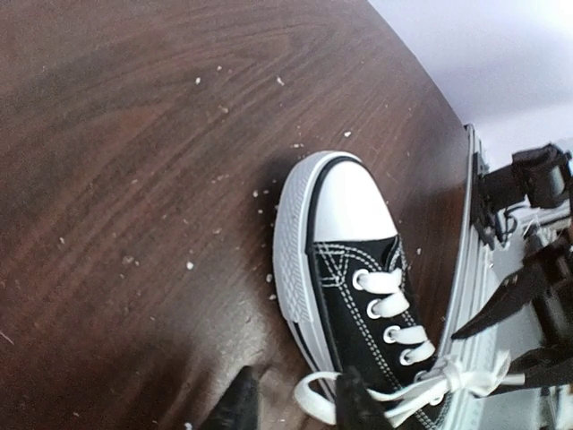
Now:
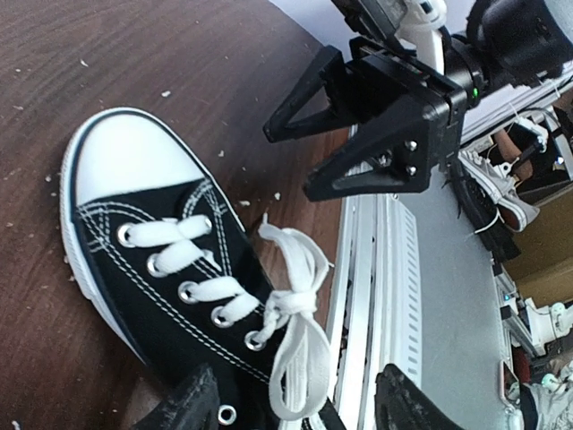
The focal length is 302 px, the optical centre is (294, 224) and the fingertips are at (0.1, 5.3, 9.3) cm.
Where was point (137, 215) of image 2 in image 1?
[370, 264]
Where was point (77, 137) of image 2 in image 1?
[313, 173]
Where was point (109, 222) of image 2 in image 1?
[348, 265]
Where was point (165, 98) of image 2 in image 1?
[347, 139]
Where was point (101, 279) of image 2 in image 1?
[326, 310]
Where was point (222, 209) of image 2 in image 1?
[405, 263]
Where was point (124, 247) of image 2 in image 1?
[355, 289]
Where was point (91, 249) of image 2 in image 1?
[323, 283]
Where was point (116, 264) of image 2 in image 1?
[345, 302]
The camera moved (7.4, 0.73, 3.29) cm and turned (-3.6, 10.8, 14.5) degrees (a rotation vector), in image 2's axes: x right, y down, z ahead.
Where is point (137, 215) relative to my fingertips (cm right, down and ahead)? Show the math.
In image 1: (370, 264)
Lens distortion: too large to triangulate
Depth ≈ 11.1 cm
Right of the camera ≈ -6.4 cm
Down from the camera ≈ -0.4 cm
Offset = (right, down, depth) − fingertips = (-6.4, -0.4, 11.1) − (0.1, 5.3, 9.3) = (-6.5, -5.7, 1.8) cm
Between the fingers? no
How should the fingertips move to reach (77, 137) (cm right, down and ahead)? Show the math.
In image 1: (313, 173)
Lens distortion: too large to triangulate
Depth ≈ 10.9 cm
Right of the camera ≈ -9.9 cm
Down from the camera ≈ -3.9 cm
Offset = (right, down, depth) − fingertips = (-9.9, -3.9, 10.9) − (0.1, 5.3, 9.3) = (-10.0, -9.2, 1.6) cm
Between the fingers? no
